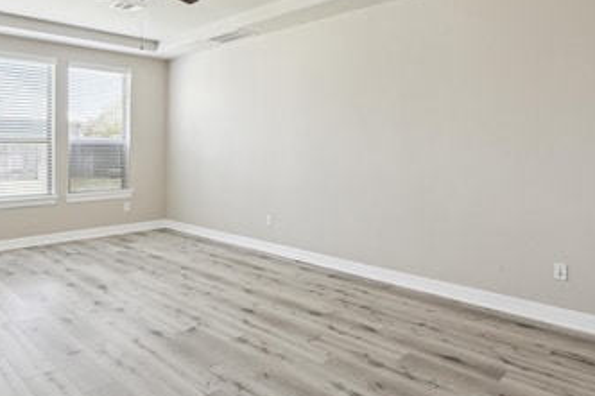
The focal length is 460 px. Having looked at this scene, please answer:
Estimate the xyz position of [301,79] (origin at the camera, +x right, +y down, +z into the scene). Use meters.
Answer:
(0.02, -1.30, 4.86)

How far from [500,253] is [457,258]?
1.11 ft

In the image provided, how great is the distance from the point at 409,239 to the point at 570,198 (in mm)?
1275

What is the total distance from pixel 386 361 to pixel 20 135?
482 centimetres

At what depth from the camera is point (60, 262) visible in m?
4.68

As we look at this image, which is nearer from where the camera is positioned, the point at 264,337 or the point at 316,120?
the point at 264,337

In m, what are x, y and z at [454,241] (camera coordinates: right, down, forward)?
(1.24, 0.32, 3.93)

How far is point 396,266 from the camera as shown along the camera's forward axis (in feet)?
14.1

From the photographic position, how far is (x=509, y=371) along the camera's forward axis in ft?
9.10

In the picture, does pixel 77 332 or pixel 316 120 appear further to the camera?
pixel 316 120

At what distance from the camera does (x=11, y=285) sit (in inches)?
154

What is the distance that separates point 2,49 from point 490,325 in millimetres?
5593

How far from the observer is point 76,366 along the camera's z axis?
2.57 meters

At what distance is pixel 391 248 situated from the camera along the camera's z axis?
170 inches

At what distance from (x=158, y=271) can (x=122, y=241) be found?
156 centimetres

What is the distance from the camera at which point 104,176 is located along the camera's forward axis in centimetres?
608

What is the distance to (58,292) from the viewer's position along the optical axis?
3759 millimetres

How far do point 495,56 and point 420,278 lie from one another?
1920 millimetres

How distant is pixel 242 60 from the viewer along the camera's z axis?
5.45m

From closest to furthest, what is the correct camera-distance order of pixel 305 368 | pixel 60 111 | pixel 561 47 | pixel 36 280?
pixel 305 368, pixel 561 47, pixel 36 280, pixel 60 111

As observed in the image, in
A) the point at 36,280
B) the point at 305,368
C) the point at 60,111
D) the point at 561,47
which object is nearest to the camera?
the point at 305,368

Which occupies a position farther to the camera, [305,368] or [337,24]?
[337,24]

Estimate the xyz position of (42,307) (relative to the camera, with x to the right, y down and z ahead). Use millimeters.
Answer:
(-1972, 822, 3430)
